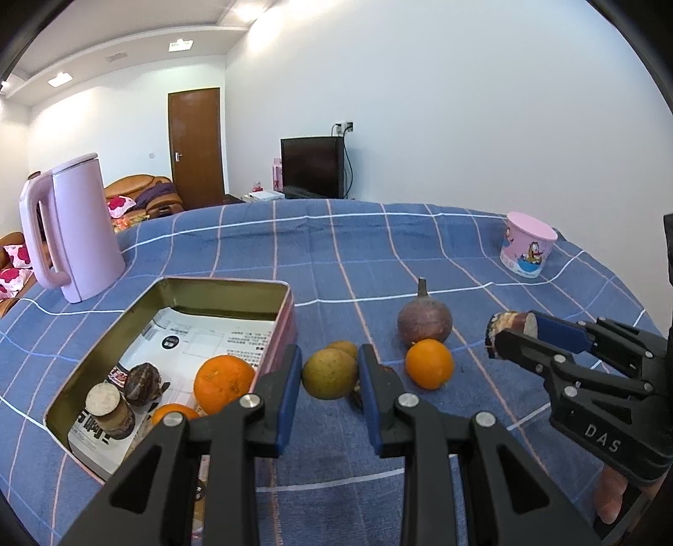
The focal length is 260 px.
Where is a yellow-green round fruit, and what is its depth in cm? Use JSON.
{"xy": [330, 374], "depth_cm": 11.0}
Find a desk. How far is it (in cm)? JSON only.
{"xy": [421, 261], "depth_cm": 36.7}
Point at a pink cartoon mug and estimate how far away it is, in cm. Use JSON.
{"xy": [528, 246], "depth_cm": 31.3}
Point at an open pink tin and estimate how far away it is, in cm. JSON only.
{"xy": [236, 290], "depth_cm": 22.9}
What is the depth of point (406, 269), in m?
0.34
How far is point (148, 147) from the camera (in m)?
2.73
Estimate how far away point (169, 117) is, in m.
2.73
